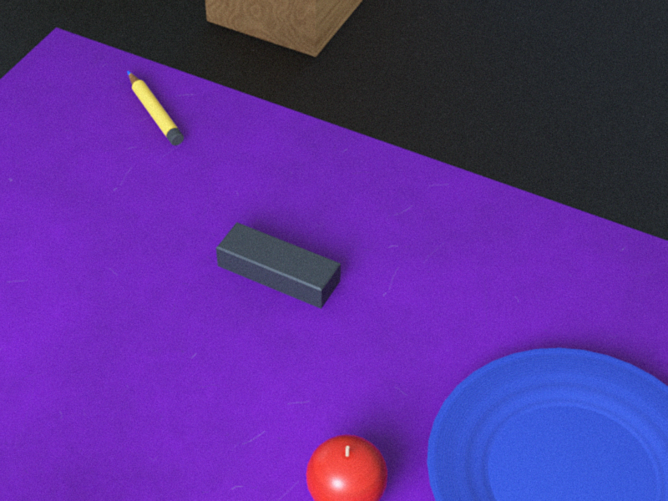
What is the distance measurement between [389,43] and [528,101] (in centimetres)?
32.3

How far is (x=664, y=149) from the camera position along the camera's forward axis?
2312mm

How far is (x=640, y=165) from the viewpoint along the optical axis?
2281 millimetres

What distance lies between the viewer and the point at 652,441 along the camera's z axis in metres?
0.959

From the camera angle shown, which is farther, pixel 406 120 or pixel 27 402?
pixel 406 120

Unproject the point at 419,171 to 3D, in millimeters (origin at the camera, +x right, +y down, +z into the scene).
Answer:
(82, -76, 1170)

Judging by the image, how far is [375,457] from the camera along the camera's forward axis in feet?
2.945

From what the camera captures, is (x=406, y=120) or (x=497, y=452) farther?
(x=406, y=120)

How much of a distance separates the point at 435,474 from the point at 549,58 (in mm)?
1704

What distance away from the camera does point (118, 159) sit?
1.179 m

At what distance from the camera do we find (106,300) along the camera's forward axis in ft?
3.479

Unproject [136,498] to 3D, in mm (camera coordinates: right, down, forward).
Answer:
(-151, 189, 929)

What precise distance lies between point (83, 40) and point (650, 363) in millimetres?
682

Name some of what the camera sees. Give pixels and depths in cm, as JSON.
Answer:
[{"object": "block", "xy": [279, 265], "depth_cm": 105.3}]

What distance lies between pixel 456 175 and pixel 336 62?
53.25 inches

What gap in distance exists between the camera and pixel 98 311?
1.052m

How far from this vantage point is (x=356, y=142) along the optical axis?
1197 mm

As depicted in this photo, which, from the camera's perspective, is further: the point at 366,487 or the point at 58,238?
the point at 58,238
